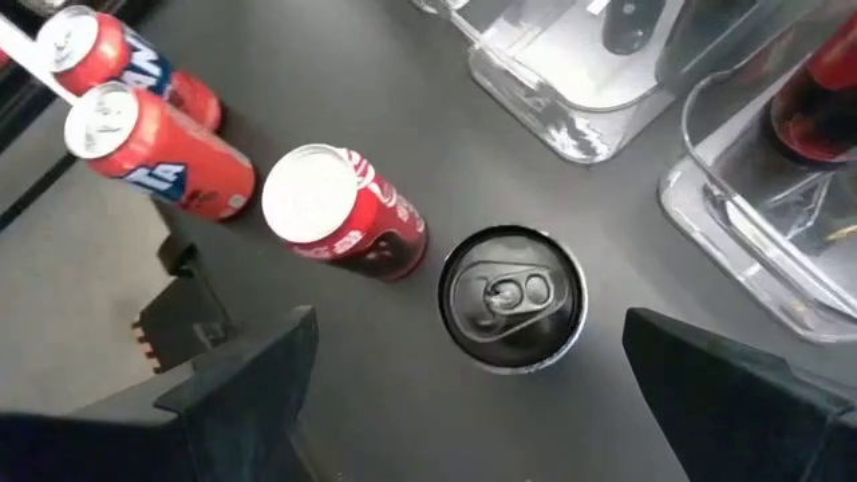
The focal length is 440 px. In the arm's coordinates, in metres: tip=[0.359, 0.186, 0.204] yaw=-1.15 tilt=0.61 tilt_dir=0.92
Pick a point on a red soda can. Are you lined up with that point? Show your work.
Red soda can: pixel (346, 221)
Where the gripper would land if it went straight down: (503, 318)
Error right in the image ≈ -0.084 m
Error up in the image ≈ 0.047 m
Image right, in the arm's axes = (cos(yaw), sin(yaw)) = (cos(-1.15), sin(-1.15)) = (0.408, -0.913)
Image up, in the arm's axes = (-sin(yaw), cos(yaw)) = (0.913, 0.408)
Move = error right · image right + error up · image up = -0.084 · (0.408, -0.913) + 0.047 · (0.913, 0.408) = (0.009, 0.096) m
Goal = tip + move = (0.359, 0.186) + (0.009, 0.096) = (0.368, 0.282) m
Length of the move = √(0.009² + 0.096²) = 0.096 m
Lined up (within 0.02 m)? 0.096 ≥ 0.02, so no
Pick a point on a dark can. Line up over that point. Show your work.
Dark can: pixel (810, 119)
Where the gripper would land if it went straight down: (503, 318)
Error right in the image ≈ 0.158 m
Error up in the image ≈ 0.112 m
Image right, in the arm's axes = (cos(yaw), sin(yaw)) = (cos(-1.15), sin(-1.15)) = (0.408, -0.913)
Image up, in the arm's axes = (-sin(yaw), cos(yaw)) = (0.913, 0.408)
Move = error right · image right + error up · image up = 0.158 · (0.408, -0.913) + 0.112 · (0.913, 0.408) = (0.167, -0.099) m
Goal = tip + move = (0.359, 0.186) + (0.167, -0.099) = (0.526, 0.087) m
Length of the move = √(0.167² + (-0.099)²) = 0.194 m
Already lined up (within 0.02 m)? 0.194 ≥ 0.02, so no
